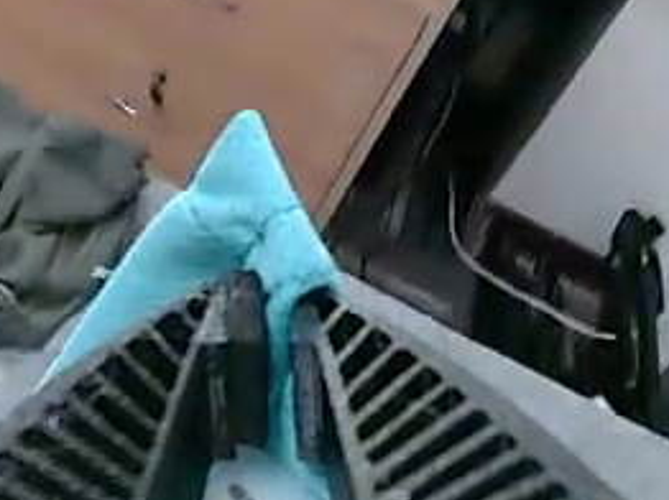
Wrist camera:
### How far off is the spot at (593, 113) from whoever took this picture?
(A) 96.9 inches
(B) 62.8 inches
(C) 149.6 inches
B

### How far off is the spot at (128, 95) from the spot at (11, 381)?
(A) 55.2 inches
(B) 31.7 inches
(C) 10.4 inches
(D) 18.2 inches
B

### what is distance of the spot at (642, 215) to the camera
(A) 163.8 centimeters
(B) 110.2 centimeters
A

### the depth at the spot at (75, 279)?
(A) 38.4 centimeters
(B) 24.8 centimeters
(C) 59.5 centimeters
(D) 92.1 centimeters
C

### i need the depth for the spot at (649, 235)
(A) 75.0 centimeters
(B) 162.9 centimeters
B

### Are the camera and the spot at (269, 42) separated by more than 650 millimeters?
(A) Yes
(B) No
A

